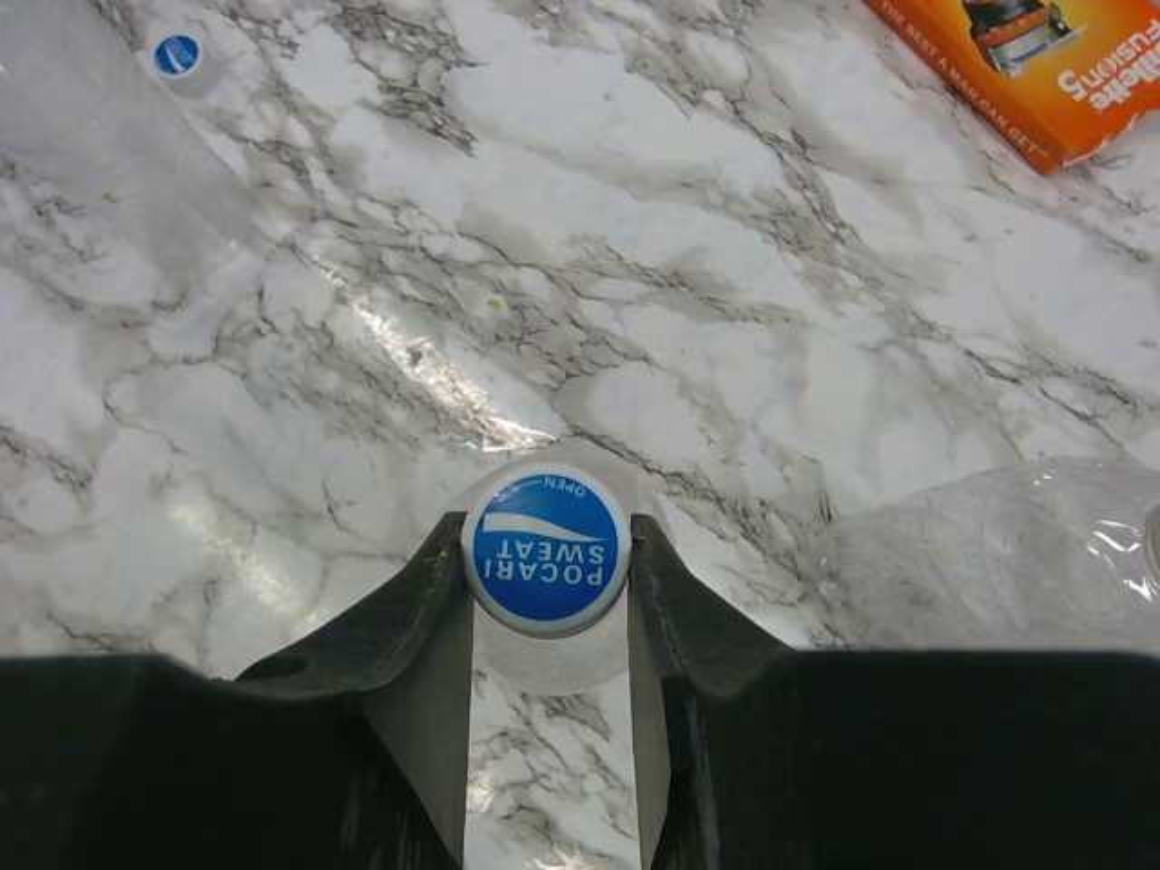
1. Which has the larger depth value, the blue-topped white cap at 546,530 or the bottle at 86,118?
The bottle.
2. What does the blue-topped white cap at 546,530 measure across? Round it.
Roughly 3 centimeters.
